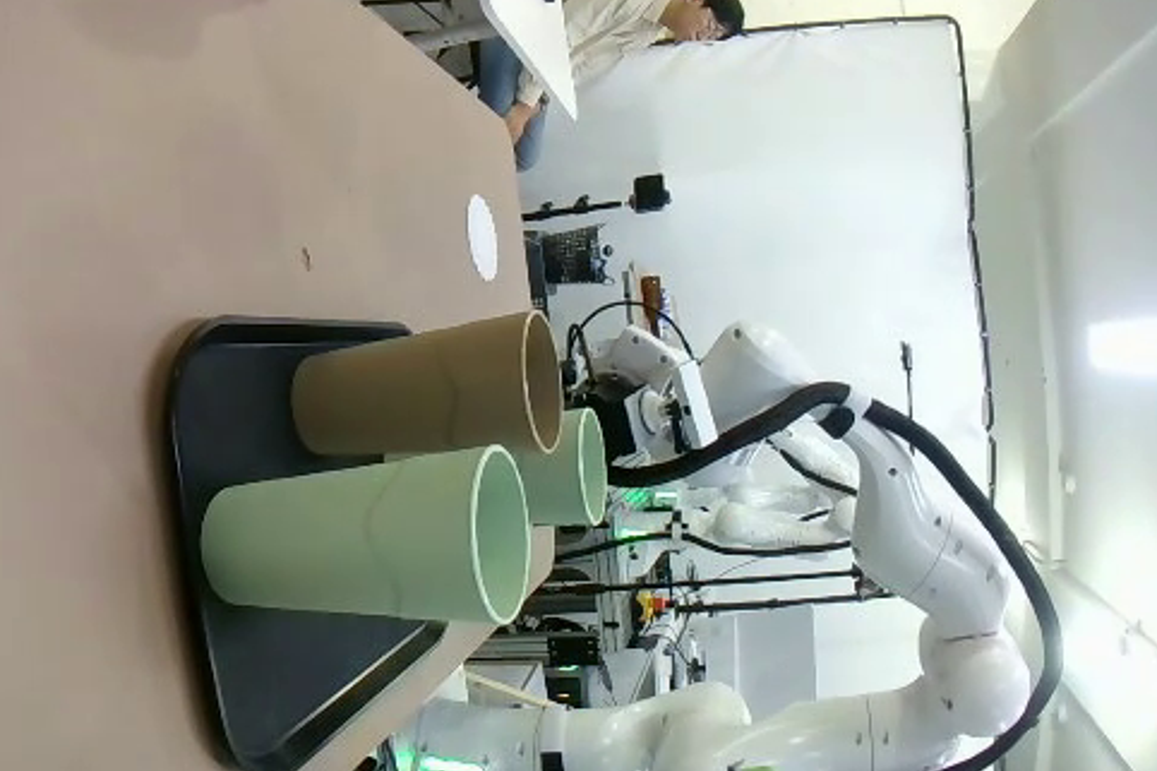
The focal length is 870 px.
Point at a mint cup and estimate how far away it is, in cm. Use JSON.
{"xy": [421, 536], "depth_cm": 38.4}
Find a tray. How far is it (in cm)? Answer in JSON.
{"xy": [289, 678], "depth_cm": 52.3}
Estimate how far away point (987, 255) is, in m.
3.360
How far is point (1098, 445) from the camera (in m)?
3.004
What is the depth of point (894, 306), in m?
3.285
